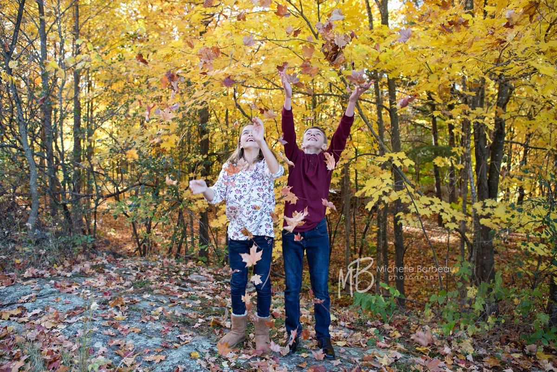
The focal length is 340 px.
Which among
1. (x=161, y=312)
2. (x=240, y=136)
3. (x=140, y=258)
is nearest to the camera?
(x=240, y=136)

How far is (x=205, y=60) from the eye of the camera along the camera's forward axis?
3039 mm

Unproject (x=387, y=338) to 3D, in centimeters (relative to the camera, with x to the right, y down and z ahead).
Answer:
(113, 157, 353)

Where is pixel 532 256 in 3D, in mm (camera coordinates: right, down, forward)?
(4381, 1214, 5891)

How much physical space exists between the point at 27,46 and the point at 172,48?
239 centimetres

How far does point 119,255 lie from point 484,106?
6.83m

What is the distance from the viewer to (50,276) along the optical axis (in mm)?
3902

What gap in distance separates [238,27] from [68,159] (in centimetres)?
352

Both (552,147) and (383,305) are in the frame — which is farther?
(552,147)

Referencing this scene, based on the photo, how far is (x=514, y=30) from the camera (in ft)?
8.55

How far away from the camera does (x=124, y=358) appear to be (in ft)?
7.41

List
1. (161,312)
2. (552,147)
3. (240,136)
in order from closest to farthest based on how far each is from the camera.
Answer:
(240,136) < (161,312) < (552,147)

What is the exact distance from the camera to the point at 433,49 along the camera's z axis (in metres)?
3.39

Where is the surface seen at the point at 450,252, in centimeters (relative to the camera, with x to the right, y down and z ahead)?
(550, 213, 1091)

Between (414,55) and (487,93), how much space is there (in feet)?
15.0

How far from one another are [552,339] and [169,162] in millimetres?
5493

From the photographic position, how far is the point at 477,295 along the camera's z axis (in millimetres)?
3814

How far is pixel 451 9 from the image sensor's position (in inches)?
134

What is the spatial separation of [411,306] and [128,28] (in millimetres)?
7561

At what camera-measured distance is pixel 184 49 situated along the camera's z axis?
11.3 ft

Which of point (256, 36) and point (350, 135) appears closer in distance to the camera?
point (256, 36)

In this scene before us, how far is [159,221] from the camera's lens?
5672 millimetres

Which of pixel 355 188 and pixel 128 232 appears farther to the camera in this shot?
pixel 128 232
